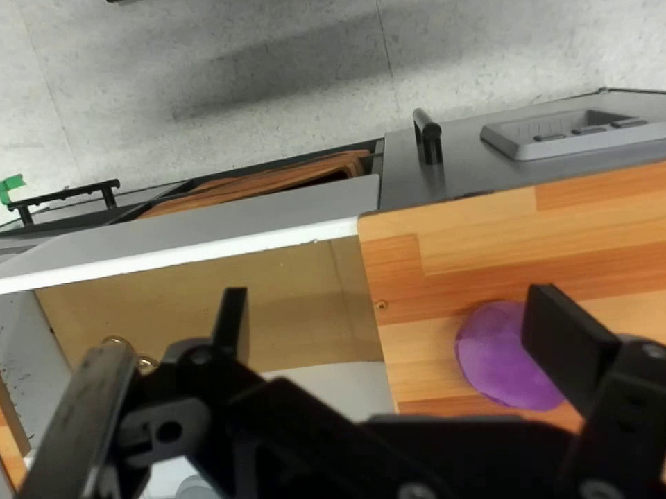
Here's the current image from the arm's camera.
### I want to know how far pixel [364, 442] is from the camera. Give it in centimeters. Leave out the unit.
8.1

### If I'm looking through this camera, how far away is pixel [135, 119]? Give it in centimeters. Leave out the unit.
93.1

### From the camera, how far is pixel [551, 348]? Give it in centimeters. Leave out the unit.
15.1

